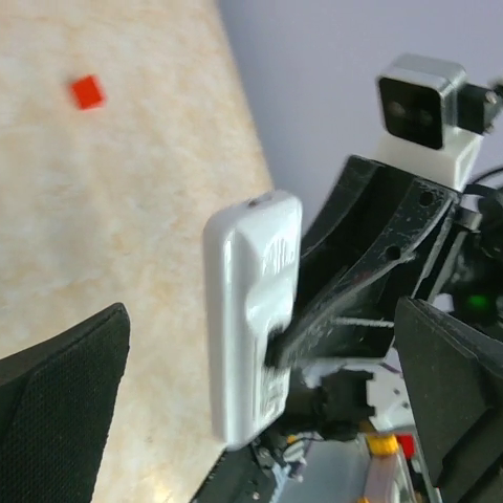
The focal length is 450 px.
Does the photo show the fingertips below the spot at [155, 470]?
No.
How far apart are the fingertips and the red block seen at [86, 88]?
About 14.7 inches.
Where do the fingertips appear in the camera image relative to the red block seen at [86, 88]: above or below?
Below.
